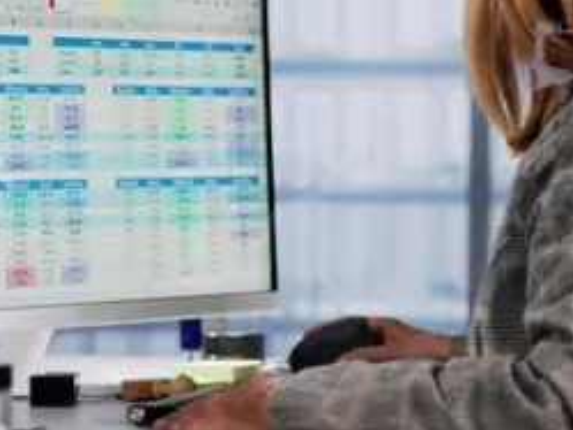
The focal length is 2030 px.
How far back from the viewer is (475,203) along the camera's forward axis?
5.03 m

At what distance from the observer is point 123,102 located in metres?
2.44

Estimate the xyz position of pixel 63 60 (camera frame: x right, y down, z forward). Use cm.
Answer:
(-26, -18, 238)

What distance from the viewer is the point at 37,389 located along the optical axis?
2.31 metres

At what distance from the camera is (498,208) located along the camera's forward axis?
16.6 ft

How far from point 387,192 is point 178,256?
8.97ft

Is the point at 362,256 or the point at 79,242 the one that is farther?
the point at 362,256

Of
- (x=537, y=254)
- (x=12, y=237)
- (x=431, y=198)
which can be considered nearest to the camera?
(x=537, y=254)

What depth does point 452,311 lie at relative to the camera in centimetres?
517

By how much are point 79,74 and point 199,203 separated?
0.23m

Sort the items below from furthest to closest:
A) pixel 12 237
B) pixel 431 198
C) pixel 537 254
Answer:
pixel 431 198, pixel 12 237, pixel 537 254

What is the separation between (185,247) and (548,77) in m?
0.70

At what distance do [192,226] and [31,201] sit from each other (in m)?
0.24

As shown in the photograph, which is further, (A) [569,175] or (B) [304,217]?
(B) [304,217]

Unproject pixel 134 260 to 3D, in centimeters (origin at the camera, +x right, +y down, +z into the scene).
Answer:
(-18, 6, 245)

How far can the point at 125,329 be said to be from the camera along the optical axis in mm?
5359

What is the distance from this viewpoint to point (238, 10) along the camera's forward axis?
99.2 inches

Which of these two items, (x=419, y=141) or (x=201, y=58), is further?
(x=419, y=141)

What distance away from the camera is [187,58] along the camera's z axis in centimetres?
249

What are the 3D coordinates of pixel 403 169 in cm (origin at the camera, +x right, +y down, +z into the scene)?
(30, -12, 518)

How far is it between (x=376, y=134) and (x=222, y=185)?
2.70m

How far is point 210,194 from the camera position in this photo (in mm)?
2517

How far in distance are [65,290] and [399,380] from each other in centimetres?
67
